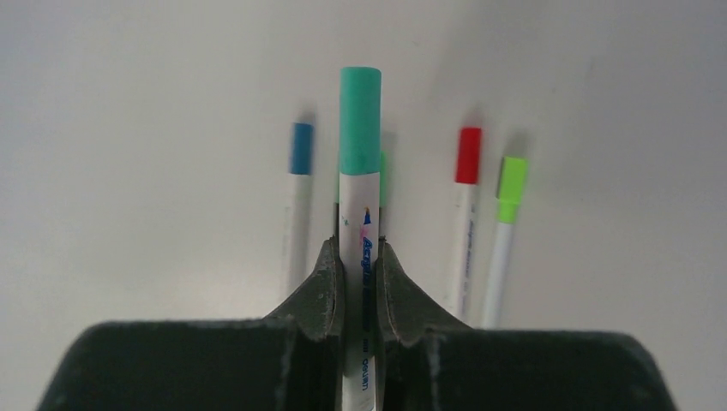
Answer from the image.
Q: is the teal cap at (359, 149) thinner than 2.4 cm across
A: yes
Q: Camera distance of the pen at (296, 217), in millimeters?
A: 229 mm
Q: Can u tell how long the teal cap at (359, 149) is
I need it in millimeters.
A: 31 mm
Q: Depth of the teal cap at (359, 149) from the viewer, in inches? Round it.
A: 4 in
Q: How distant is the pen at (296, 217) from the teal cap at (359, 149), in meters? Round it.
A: 0.13 m
